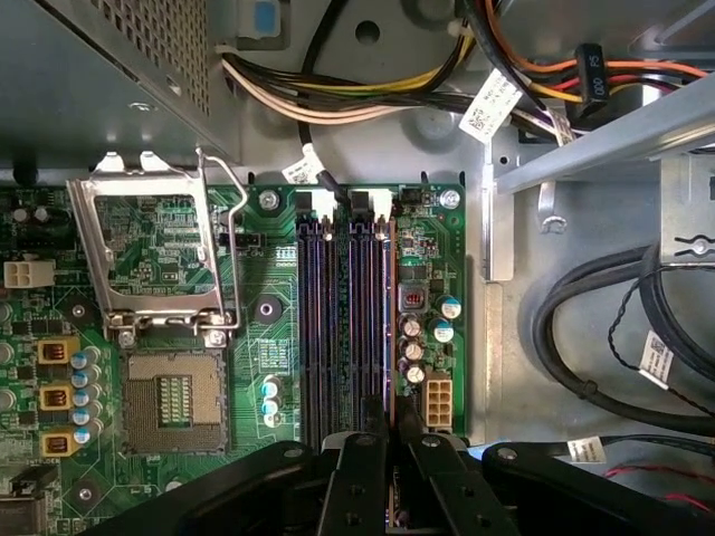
At which pixel can you see an open processor socket, and how far away, in centimetres?
=> (173, 395), 18 cm
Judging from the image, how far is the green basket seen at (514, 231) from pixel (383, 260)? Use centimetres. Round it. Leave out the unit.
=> not in view
Can you measure pixel (596, 386) to pixel (355, 506)? Use centimetres. Round it. Leave out the unit.
=> 14
